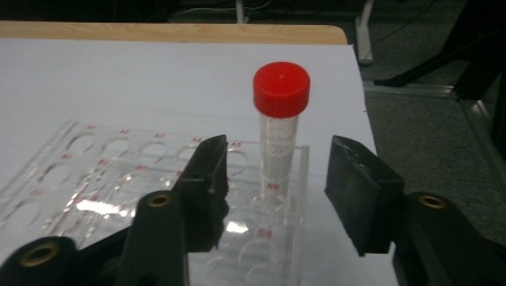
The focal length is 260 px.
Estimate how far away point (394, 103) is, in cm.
115.9
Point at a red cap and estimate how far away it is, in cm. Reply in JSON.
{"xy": [282, 79], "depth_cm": 9.3}
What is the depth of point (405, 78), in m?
1.147
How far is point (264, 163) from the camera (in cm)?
12.6
